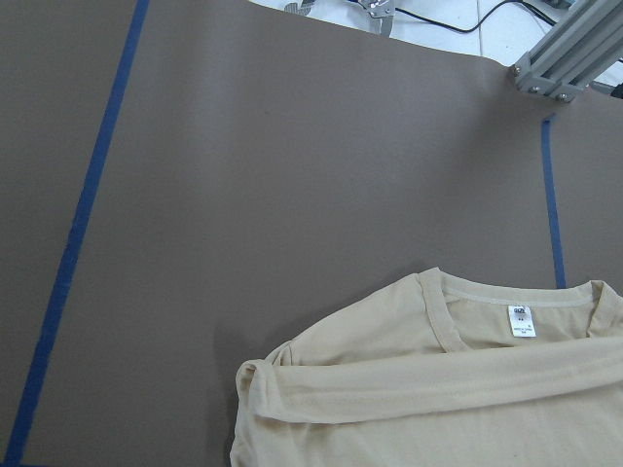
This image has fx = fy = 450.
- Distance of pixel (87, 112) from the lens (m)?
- 0.35 m
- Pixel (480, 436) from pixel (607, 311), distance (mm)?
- 172 mm
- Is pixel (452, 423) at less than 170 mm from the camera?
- nope
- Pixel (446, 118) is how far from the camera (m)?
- 0.43 m
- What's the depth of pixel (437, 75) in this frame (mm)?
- 447 mm
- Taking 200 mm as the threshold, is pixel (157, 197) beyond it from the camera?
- yep
